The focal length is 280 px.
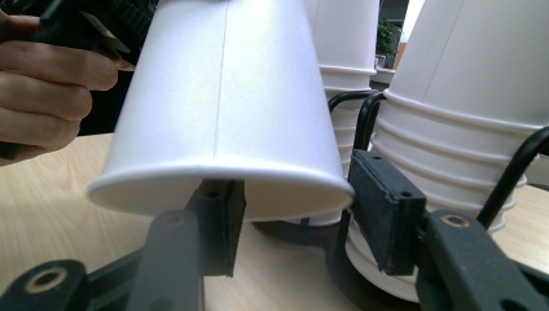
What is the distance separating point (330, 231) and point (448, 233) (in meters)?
0.182

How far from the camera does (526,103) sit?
0.131 metres

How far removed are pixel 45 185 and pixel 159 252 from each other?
30.3 cm

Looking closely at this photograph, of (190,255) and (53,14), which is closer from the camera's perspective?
(190,255)

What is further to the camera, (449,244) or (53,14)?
(53,14)

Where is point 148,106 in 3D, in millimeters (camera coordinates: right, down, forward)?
(-32, -12, 72)

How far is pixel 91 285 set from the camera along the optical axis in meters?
0.060

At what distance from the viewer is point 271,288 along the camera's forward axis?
7.52 inches

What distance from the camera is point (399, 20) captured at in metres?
3.747

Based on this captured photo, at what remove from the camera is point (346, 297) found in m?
0.189

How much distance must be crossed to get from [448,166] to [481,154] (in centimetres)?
1.5

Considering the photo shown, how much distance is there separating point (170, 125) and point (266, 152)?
0.024m

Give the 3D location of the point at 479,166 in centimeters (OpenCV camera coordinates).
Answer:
(10.3, 0.6, 13.9)

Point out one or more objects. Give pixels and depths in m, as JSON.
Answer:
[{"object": "cup", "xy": [227, 97], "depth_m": 0.072}]

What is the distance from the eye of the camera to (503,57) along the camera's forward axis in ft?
0.420

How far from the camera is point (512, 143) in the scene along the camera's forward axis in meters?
0.134

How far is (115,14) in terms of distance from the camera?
0.141 meters
